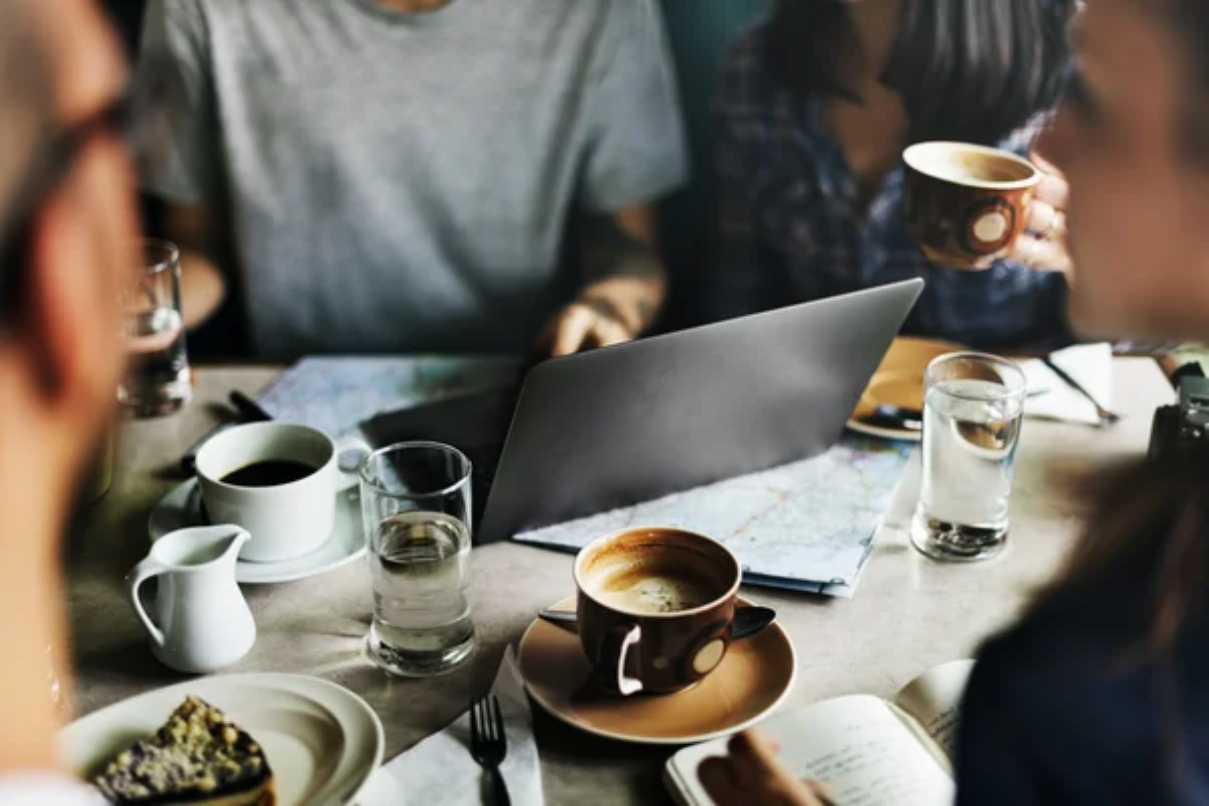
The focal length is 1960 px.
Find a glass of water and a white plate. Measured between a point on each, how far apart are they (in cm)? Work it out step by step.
Glass of water: pixel (418, 557), depth ≈ 113.6 cm
White plate: pixel (281, 571), depth ≈ 117.8 cm
Offset in the image plane ≈ 8.7 cm
Depth offset = 117.8 − 113.6 = 4.2 cm
Straight-line distance = √(offset in the image plane² + depth offset²) = √(8.7² + 4.2²) = 9.7 cm
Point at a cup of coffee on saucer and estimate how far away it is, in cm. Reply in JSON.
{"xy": [655, 609], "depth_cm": 109.8}
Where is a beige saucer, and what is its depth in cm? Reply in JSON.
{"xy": [659, 714], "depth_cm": 105.7}
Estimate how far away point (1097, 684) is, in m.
0.798
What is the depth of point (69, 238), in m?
0.776
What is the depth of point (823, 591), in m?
1.176
